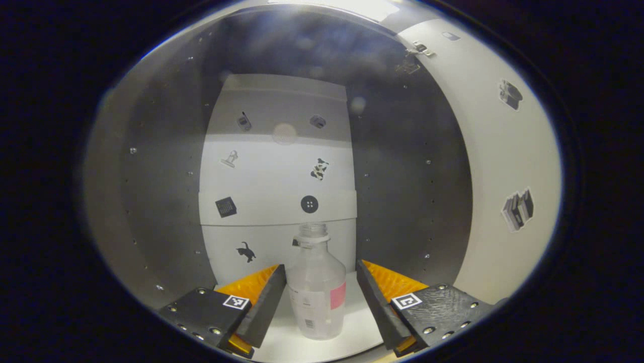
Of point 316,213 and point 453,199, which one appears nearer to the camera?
point 453,199

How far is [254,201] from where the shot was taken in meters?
0.143

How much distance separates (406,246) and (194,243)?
178 millimetres

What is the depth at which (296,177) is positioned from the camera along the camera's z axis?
161 mm

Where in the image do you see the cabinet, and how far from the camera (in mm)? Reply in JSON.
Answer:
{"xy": [281, 181], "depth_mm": 155}

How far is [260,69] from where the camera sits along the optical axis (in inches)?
5.81

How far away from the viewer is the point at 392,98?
12.0cm

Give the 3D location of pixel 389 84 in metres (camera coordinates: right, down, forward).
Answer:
(0.067, -0.110, 0.118)

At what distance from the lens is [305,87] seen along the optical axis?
0.587 feet

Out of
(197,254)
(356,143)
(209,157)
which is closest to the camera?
(197,254)

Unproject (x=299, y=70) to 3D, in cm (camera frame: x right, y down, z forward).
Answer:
(-2.8, -16.8, 15.9)

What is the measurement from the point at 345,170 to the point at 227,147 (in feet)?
0.433

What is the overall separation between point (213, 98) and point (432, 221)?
0.242 metres

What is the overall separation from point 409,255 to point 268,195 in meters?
0.141

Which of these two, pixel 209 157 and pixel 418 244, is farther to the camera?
pixel 209 157

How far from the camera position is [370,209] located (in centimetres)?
15.8

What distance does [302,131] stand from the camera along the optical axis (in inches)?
6.73

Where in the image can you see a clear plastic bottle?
(318, 285)

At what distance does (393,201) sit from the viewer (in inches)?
5.10
